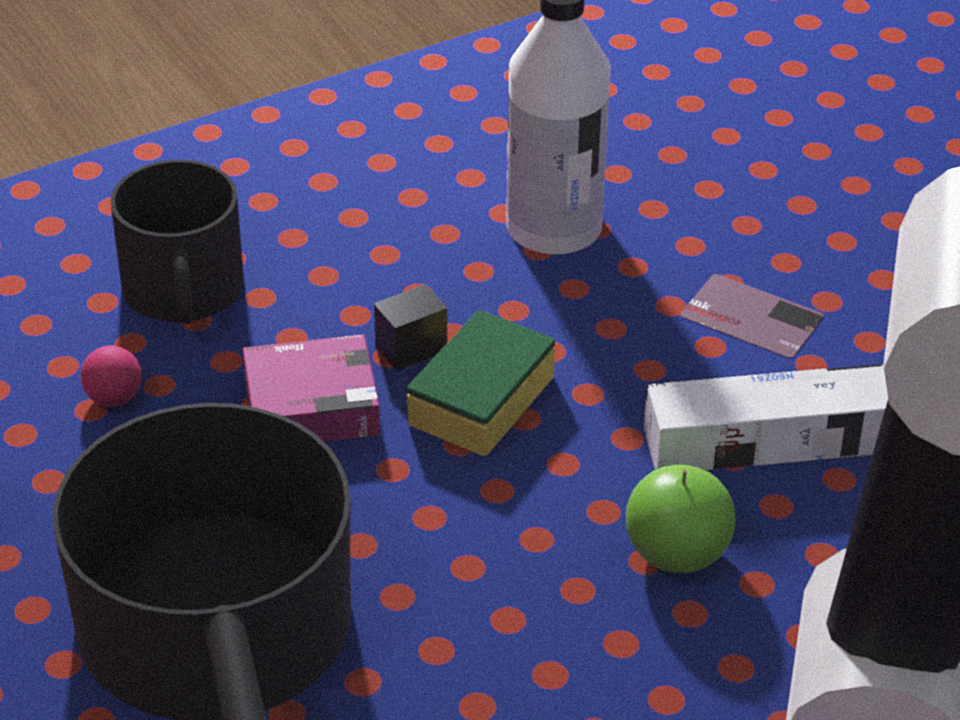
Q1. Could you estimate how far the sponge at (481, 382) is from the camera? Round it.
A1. Around 1.5 metres.

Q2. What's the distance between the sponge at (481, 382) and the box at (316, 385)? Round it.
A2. About 0.1 metres.

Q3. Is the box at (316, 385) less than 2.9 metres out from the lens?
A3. yes

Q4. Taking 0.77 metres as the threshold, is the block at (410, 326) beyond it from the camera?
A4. yes

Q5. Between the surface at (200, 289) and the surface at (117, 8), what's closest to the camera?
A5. Going with the surface at (200, 289).

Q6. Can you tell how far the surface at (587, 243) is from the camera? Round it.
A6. 1.6 metres or so.

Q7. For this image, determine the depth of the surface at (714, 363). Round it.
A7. 1.5 metres.

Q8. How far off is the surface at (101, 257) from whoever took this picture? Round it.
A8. Roughly 1.6 metres.

